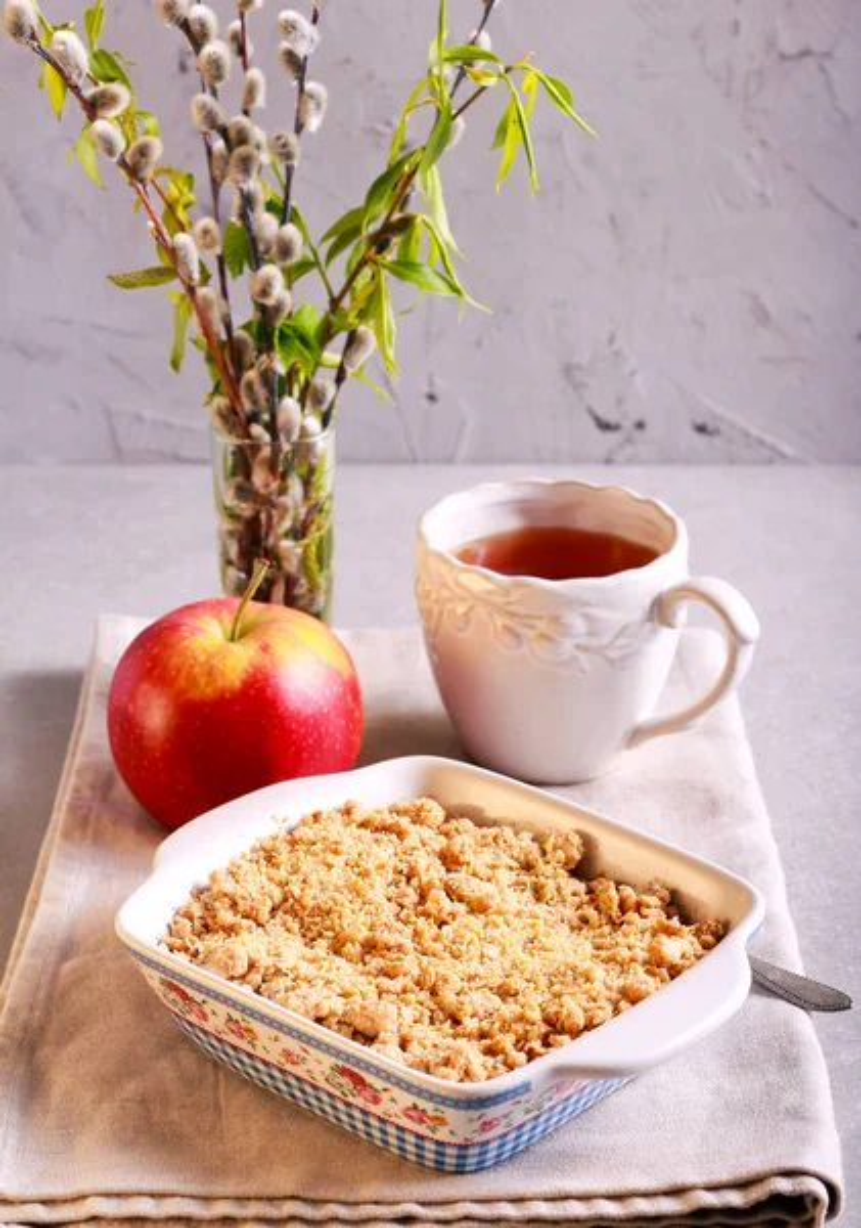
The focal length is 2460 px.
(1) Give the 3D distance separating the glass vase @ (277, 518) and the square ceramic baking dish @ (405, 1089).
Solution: 29.5 cm
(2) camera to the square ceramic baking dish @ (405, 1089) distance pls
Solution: 67.3 cm
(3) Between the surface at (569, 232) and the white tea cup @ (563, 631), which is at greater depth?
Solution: The surface at (569, 232)
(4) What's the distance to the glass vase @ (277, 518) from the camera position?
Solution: 91.2 cm
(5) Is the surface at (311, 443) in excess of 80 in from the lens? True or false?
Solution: False
